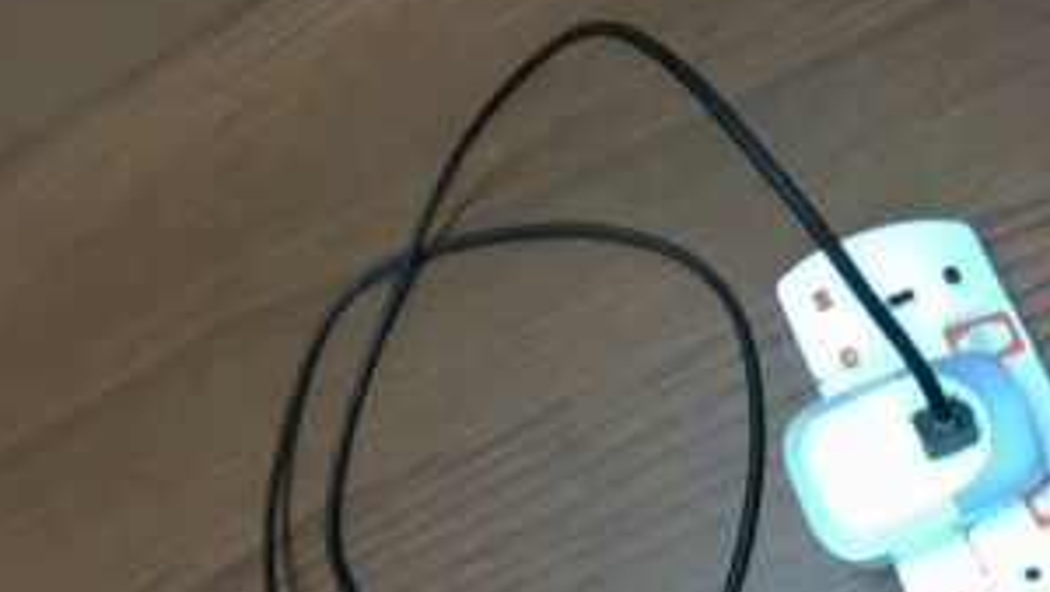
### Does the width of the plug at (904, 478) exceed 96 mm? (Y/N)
N

